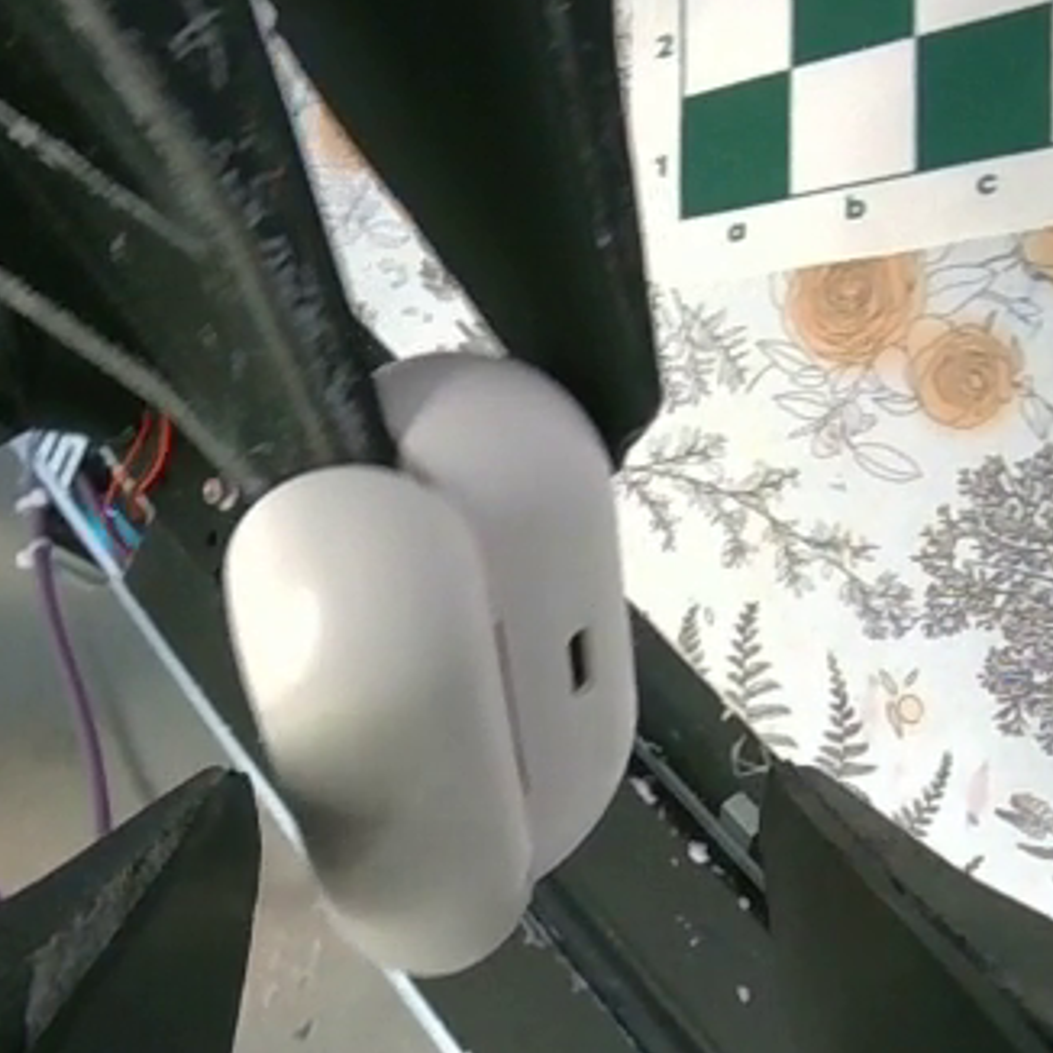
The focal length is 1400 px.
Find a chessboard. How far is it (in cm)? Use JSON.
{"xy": [990, 33], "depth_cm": 36.4}
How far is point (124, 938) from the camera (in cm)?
10.0
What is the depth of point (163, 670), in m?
0.581
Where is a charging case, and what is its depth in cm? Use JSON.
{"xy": [427, 621], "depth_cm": 12.4}
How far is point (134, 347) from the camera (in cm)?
14.2
